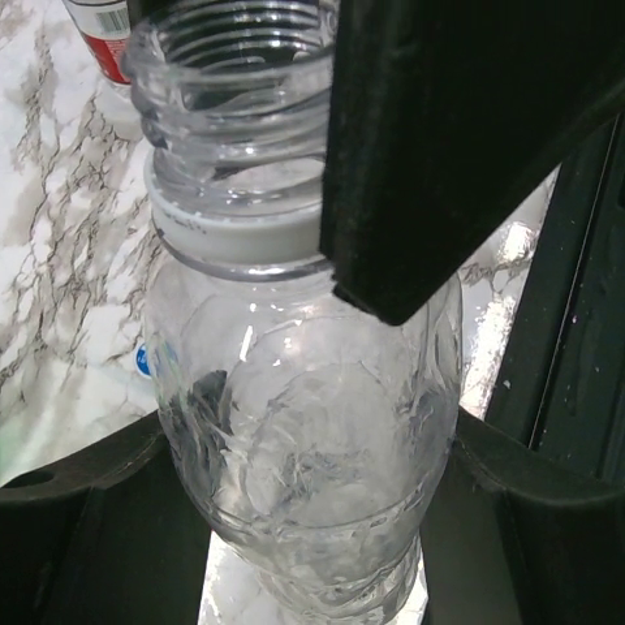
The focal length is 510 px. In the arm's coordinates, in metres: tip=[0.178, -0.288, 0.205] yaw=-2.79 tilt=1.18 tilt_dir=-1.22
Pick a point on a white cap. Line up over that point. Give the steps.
White cap: at (212, 237)
Going straight down, the gripper lands at: (317, 383)
Error right in the picture ≈ -0.010 m
Error up in the picture ≈ 0.004 m
Picture right, in the arm's axes = (cos(yaw), sin(yaw)) = (cos(-2.79), sin(-2.79)) = (-0.939, -0.344)
Picture up, in the arm's axes = (-sin(yaw), cos(yaw)) = (0.344, -0.939)
Move = error right × picture right + error up × picture up = -0.010 × (-0.939, -0.344) + 0.004 × (0.344, -0.939) = (0.011, 0.000) m
Target = tip + move = (0.178, -0.288) + (0.011, 0.000) = (0.189, -0.288) m
Length of the move = √(0.011² + 0.000²) = 0.011 m
Already lined up (within 0.02 m)? 0.011 < 0.02, so yes
